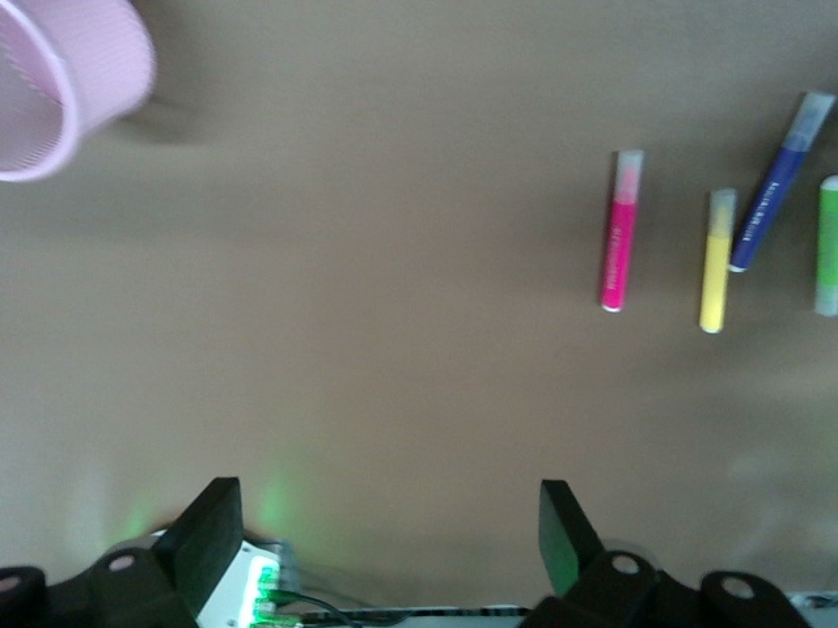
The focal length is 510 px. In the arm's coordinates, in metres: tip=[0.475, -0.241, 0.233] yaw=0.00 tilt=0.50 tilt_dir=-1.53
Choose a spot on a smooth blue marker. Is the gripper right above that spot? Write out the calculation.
Smooth blue marker: pixel (816, 105)
Spot straight below the gripper: (398, 219)
Gap right in the picture ≈ 0.274 m
Gap up in the picture ≈ 0.074 m
Picture right, in the arm's axes = (cos(yaw), sin(yaw)) = (cos(0.00), sin(0.00)) = (1.000, 0.000)
Picture up, in the arm's axes = (-sin(yaw), cos(yaw)) = (0.000, 1.000)
Move = gap right × picture right + gap up × picture up = 0.274 × (1.000, 0.000) + 0.074 × (0.000, 1.000) = (0.274, 0.074) m
New position = tip + move = (0.475, -0.241) + (0.274, 0.074) = (0.749, -0.167) m
Length of the move = √(0.274² + 0.074²) = 0.284 m
Lined up (within 0.02 m)? 0.284 ≥ 0.02, so no
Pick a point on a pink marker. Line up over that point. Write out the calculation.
Pink marker: pixel (630, 160)
Spot straight below the gripper: (398, 219)
Gap right in the picture ≈ 0.160 m
Gap up in the picture ≈ 0.041 m
Picture right, in the arm's axes = (cos(yaw), sin(yaw)) = (cos(0.00), sin(0.00)) = (1.000, 0.000)
Picture up, in the arm's axes = (-sin(yaw), cos(yaw)) = (0.000, 1.000)
Move = gap right × picture right + gap up × picture up = 0.160 × (1.000, 0.000) + 0.041 × (0.000, 1.000) = (0.160, 0.041) m
New position = tip + move = (0.475, -0.241) + (0.160, 0.041) = (0.635, -0.200) m
Length of the move = √(0.160² + 0.041²) = 0.165 m
Lined up already (within 0.02 m)? 0.165 ≥ 0.02, so no
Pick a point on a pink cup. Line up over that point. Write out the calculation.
Pink cup: pixel (76, 58)
Spot straight below the gripper: (398, 219)
Gap right in the picture ≈ -0.138 m
Gap up in the picture ≈ 0.118 m
Picture right, in the arm's axes = (cos(yaw), sin(yaw)) = (cos(0.00), sin(0.00)) = (1.000, 0.000)
Picture up, in the arm's axes = (-sin(yaw), cos(yaw)) = (0.000, 1.000)
Move = gap right × picture right + gap up × picture up = -0.138 × (1.000, 0.000) + 0.118 × (0.000, 1.000) = (-0.138, 0.118) m
New position = tip + move = (0.475, -0.241) + (-0.138, 0.118) = (0.337, -0.123) m
Length of the move = √((-0.138)² + 0.118²) = 0.182 m
Lined up already (within 0.02 m)? 0.182 ≥ 0.02, so no
